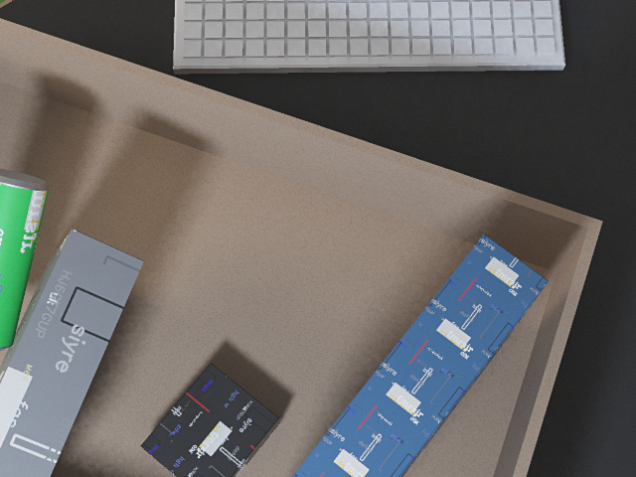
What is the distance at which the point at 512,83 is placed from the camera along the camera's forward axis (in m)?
1.026

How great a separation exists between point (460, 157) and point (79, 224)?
0.343 metres

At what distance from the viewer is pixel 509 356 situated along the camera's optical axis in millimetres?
941

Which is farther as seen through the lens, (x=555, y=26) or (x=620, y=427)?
(x=555, y=26)

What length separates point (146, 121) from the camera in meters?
0.982

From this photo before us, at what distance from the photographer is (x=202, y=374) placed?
907 mm

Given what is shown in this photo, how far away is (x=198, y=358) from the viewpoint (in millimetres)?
939

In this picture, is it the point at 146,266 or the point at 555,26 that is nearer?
the point at 146,266

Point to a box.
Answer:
(212, 429)

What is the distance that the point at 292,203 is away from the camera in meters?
0.984

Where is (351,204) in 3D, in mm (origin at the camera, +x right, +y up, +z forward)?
(29, 30, 984)

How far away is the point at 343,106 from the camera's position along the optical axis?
1017mm

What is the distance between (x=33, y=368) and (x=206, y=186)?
27.0cm

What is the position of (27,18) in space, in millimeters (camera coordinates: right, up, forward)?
(-272, 206, 1044)

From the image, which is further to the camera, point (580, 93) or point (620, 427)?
point (580, 93)

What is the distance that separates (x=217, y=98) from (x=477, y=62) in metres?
0.265

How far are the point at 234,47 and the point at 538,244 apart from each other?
0.329 metres

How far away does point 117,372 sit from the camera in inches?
36.79
